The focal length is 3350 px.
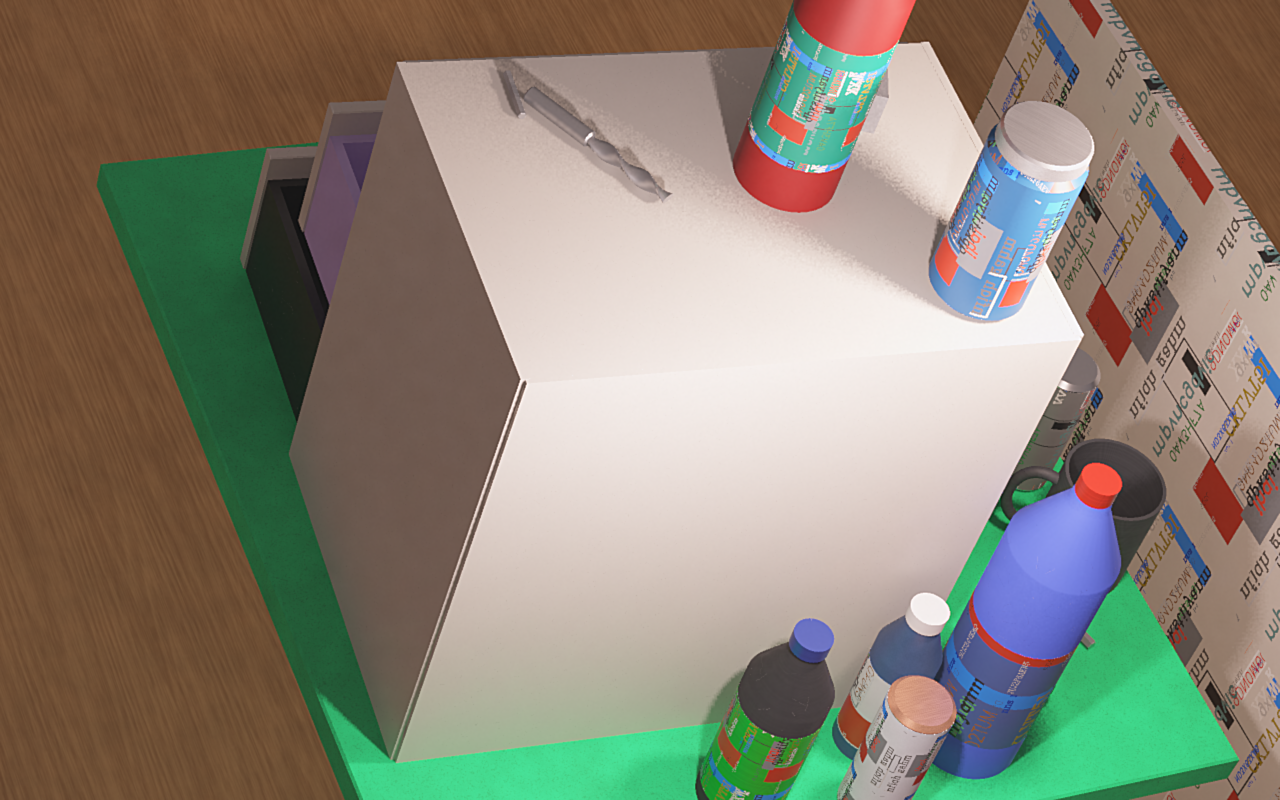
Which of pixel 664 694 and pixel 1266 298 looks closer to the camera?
pixel 664 694

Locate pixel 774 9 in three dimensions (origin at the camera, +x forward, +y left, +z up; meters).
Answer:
(4.514, -0.181, 0.527)

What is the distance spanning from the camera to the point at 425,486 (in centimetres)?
234.8

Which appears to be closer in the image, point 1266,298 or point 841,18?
point 841,18

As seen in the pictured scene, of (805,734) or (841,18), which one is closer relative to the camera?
(841,18)

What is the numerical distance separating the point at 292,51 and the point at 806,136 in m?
2.022

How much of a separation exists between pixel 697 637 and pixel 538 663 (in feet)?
0.407

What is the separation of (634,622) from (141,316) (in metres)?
1.558

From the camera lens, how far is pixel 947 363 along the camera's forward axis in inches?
90.44

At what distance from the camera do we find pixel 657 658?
97.19 inches

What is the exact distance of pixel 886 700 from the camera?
96.70 inches

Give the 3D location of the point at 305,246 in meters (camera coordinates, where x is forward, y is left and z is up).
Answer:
(2.737, 0.274, 0.126)

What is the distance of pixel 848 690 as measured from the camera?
2.593 metres

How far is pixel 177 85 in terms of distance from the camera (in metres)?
4.118

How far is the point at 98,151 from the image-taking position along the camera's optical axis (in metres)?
4.008

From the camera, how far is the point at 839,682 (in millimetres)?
2579

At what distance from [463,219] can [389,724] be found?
0.422 meters

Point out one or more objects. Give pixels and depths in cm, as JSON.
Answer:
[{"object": "jar", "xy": [1011, 210], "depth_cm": 223.2}]
